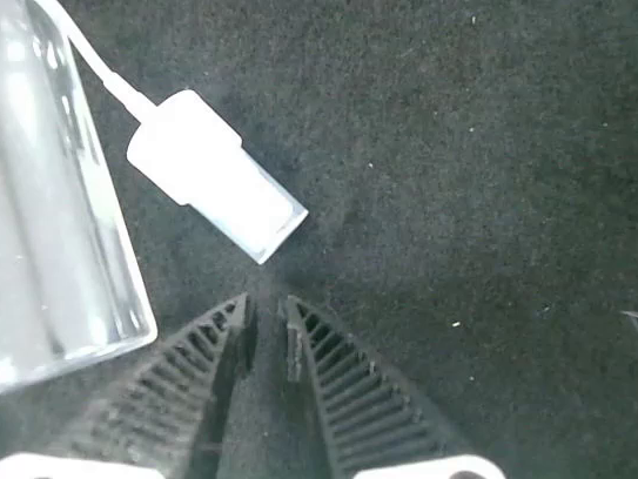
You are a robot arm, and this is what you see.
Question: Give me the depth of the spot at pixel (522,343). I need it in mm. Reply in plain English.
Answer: Around 148 mm.

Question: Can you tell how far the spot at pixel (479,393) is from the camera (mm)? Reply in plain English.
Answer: The spot at pixel (479,393) sits about 148 mm away.

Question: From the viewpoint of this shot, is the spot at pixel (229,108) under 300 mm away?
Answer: Yes.

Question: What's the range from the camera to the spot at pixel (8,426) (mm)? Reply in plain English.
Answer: Looks like 151 mm.

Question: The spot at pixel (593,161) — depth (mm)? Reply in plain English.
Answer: The camera is 149 mm from the spot at pixel (593,161).

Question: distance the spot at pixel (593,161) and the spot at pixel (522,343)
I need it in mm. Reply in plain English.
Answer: Estimated: 54 mm.

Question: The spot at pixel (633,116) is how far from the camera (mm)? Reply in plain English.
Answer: About 150 mm from the camera.

